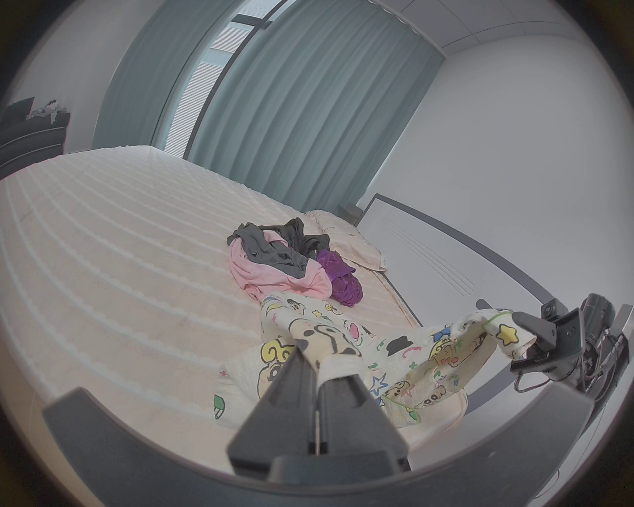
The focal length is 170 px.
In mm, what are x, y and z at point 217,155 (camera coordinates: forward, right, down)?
(1327, -920, -908)

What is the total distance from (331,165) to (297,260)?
1403 mm

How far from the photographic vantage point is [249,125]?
1247mm

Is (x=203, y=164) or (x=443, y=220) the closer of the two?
(x=443, y=220)

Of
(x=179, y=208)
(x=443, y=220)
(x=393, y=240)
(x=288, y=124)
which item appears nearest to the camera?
(x=179, y=208)

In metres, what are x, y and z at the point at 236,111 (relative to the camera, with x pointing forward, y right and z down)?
(1.163, -0.709, -1.269)

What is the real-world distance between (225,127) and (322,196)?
1.17 meters

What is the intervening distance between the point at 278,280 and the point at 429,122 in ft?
5.68

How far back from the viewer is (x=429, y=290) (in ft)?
2.28

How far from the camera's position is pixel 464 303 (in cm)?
52.4

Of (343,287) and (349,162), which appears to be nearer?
(343,287)

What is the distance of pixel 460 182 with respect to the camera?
2.346 ft

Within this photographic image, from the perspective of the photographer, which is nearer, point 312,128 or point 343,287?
point 343,287

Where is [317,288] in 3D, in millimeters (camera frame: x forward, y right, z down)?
(421, 2, 89)

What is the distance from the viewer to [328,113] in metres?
1.28

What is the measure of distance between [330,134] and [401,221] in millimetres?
1057

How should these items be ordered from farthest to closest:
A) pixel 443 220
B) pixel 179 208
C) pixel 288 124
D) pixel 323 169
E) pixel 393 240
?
pixel 323 169 > pixel 288 124 > pixel 393 240 > pixel 443 220 > pixel 179 208

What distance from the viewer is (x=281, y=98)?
3.829 ft

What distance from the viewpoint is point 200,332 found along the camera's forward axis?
0.24m

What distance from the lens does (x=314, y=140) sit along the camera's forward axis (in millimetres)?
1391

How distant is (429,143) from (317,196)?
3.713 feet

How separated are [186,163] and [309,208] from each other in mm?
1190

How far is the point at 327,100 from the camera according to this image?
1223 mm
